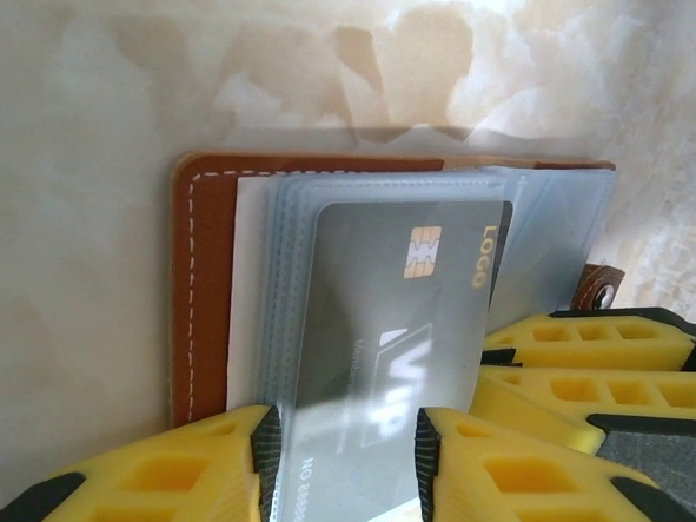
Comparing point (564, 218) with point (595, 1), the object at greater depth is point (564, 218).
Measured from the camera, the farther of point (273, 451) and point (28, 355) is point (273, 451).
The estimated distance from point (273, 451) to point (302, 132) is 6.0 centimeters.
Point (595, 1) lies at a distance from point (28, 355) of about 15.8 centimeters.
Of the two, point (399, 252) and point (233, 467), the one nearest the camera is point (233, 467).
